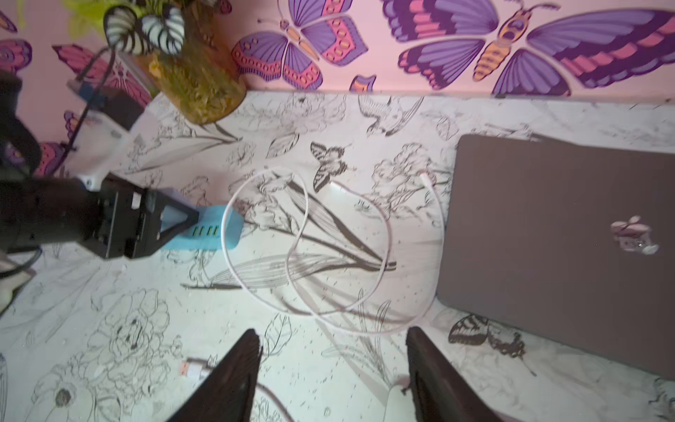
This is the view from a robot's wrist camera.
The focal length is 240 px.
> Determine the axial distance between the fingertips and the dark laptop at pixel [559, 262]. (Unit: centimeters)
11.6cm.
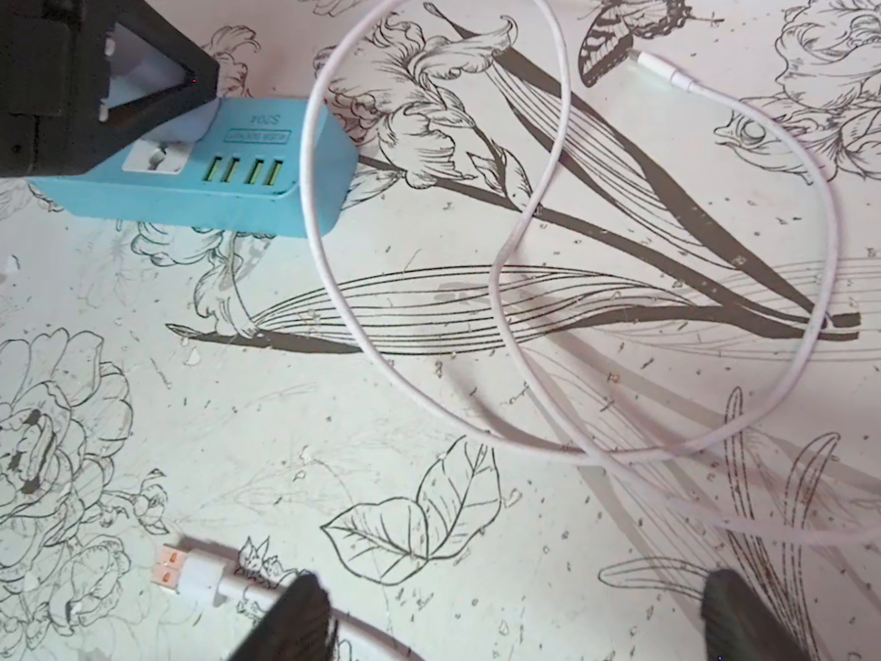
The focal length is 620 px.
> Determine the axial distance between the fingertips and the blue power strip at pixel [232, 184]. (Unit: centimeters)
18.1cm.
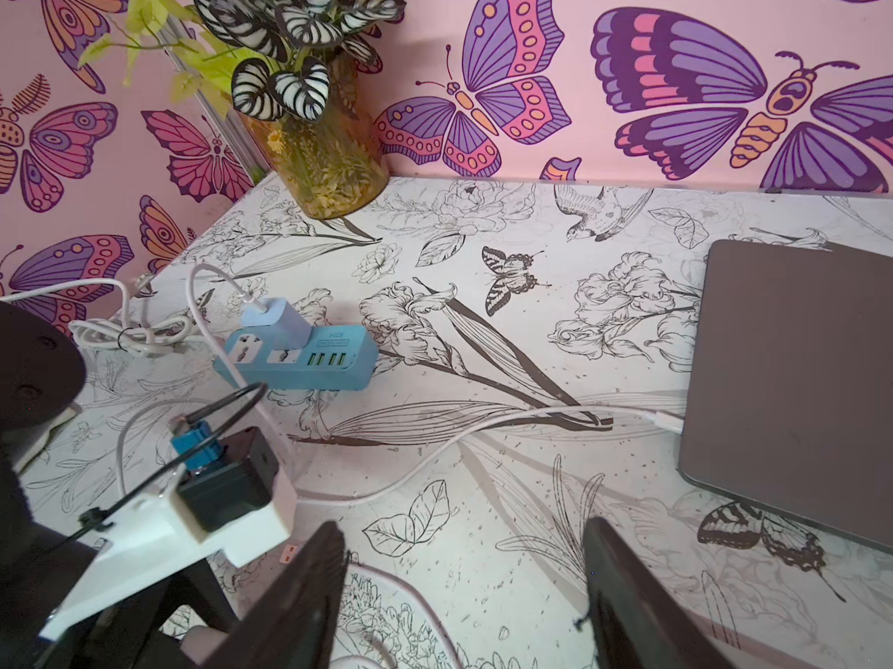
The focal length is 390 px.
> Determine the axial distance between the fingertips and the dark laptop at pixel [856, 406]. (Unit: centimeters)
13.4cm.
